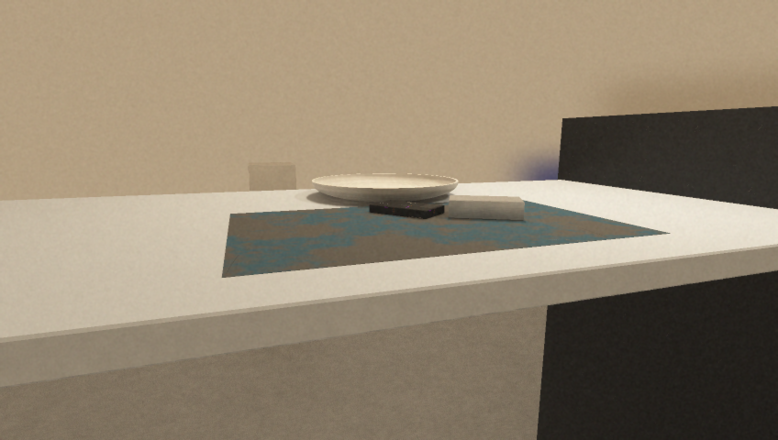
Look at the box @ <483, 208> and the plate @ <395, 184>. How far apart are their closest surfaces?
0.068 metres
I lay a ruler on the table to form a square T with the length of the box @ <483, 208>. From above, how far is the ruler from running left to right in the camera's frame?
81 degrees
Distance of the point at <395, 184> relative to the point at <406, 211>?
0.330 metres
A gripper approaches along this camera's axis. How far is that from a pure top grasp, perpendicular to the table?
79 degrees
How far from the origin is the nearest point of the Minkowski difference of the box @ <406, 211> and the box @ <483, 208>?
0.007 metres
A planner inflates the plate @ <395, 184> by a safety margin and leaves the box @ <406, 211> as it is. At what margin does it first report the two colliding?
0.011 metres
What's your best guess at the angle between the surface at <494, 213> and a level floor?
90 degrees
